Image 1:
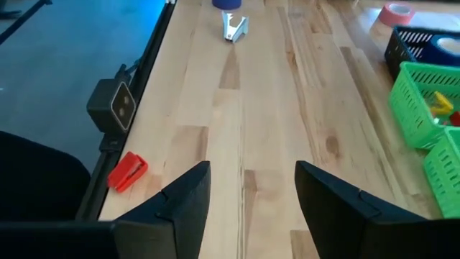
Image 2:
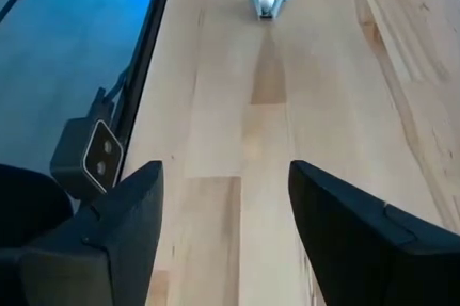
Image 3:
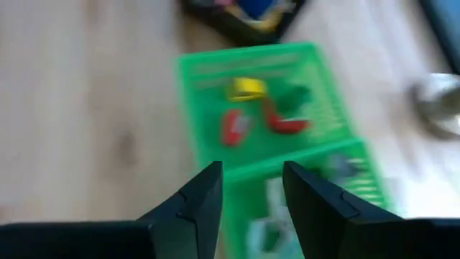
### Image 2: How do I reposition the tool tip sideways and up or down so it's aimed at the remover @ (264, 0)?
right: 6.0 centimeters, then up: 4.0 centimeters

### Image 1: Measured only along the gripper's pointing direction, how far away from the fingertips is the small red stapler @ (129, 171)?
around 10.6 centimeters

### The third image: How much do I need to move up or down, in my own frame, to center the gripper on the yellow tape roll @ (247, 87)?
up: 1.0 centimeters

